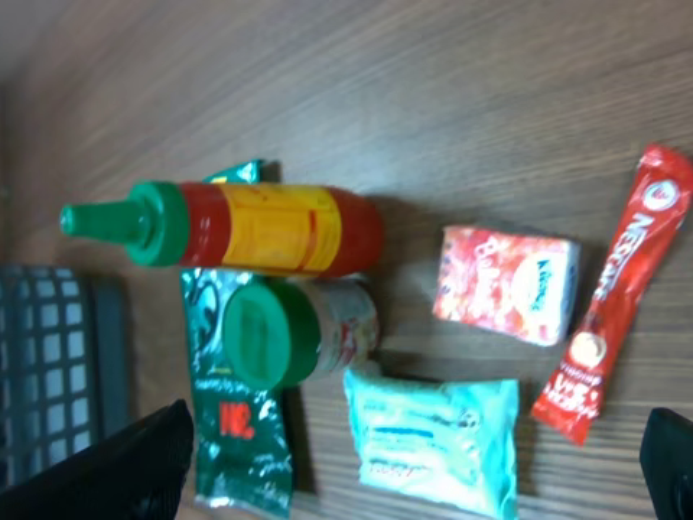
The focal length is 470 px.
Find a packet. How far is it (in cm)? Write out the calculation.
Position in the image: (667, 185)
Opposite edges: (556, 428), (679, 153)
Apparent size = √((679 − 556)² + (428 − 153)²) = 301 px
Physical size ≈ 15.2 cm
Distance from the camera = focal length × physical size ÷ apparent size = 470 × 15.2 ÷ 301 = 23.7 cm
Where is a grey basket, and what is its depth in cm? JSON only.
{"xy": [41, 315], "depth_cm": 47.4}
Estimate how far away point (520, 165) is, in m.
0.274
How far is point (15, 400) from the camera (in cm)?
44.6
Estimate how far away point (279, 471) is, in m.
0.372
